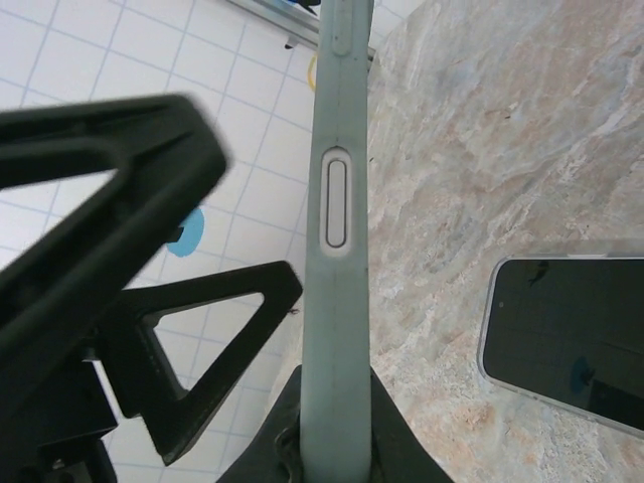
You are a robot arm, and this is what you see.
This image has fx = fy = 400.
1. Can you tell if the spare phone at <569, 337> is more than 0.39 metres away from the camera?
nope
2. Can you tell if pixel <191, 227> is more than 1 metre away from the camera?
nope
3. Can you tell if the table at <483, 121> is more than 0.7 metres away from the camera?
nope
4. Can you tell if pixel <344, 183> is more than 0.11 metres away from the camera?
nope
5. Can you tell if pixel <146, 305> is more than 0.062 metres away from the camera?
yep
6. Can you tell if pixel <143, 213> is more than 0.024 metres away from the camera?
yep
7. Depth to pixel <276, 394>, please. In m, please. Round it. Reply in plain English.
The distance from the camera to pixel <276, 394> comes out to 0.58 metres.
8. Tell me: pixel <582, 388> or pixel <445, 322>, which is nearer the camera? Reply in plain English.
Looking at pixel <582, 388> and pixel <445, 322>, the camera sits closer to pixel <582, 388>.
